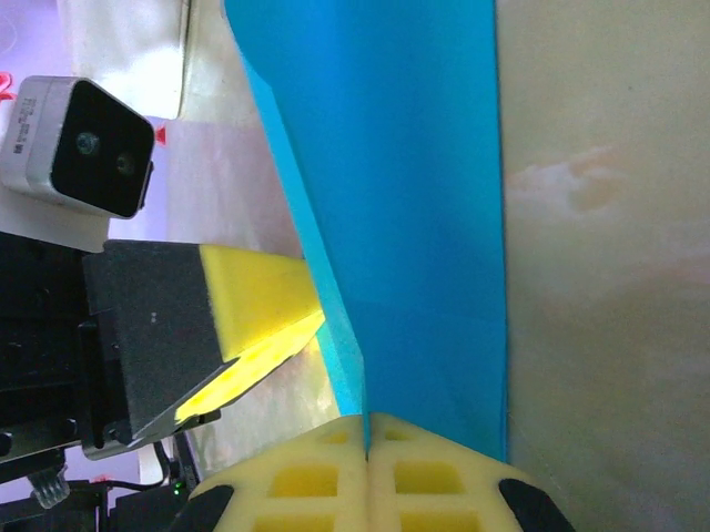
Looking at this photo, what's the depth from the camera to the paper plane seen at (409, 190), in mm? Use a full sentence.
The distance from the camera to the paper plane seen at (409, 190) is 95 millimetres.
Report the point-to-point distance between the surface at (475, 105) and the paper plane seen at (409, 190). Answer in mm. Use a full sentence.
The 3D distance between the surface at (475, 105) and the paper plane seen at (409, 190) comes to 22 millimetres.
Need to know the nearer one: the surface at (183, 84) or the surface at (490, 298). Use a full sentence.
Comparing the surface at (183, 84) and the surface at (490, 298), the smaller distance from the camera belongs to the surface at (490, 298).
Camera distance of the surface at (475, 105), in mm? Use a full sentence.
In camera coordinates, the surface at (475, 105) has a depth of 83 millimetres.
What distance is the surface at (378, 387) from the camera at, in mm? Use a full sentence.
The camera sees the surface at (378, 387) at a depth of 103 millimetres.
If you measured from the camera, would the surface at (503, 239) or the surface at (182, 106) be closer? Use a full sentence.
From the camera's viewpoint, the closer of the surface at (503, 239) and the surface at (182, 106) is the surface at (503, 239).
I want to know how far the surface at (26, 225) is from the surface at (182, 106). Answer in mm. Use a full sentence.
Measured point to point, the surface at (26, 225) and the surface at (182, 106) are 303 millimetres apart.
